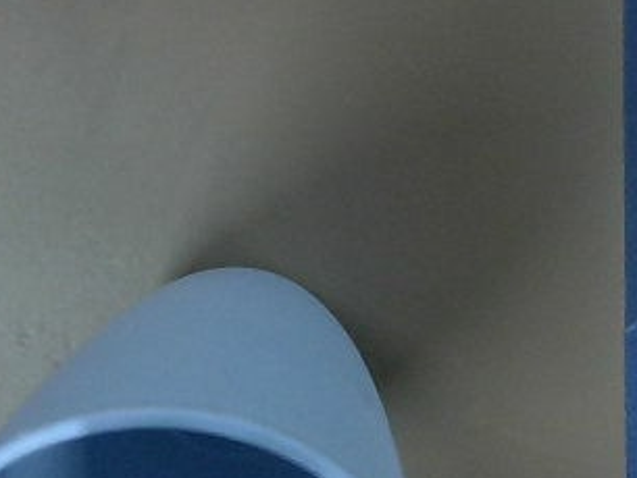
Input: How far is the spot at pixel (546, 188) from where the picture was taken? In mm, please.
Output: 226 mm
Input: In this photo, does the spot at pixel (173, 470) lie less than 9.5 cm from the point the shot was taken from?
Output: No
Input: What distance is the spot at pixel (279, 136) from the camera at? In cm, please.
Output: 22.4 cm
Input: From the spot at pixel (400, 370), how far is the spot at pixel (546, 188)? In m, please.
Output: 0.058 m
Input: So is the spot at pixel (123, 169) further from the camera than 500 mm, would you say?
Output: No
